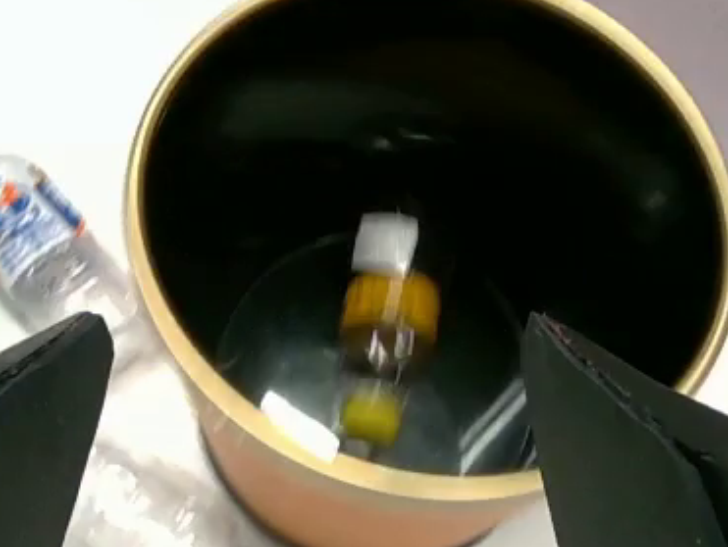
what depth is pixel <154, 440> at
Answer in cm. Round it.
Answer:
49 centimeters.
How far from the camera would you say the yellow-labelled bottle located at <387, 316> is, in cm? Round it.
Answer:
42 centimeters.
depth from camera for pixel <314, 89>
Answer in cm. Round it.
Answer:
36 centimeters.
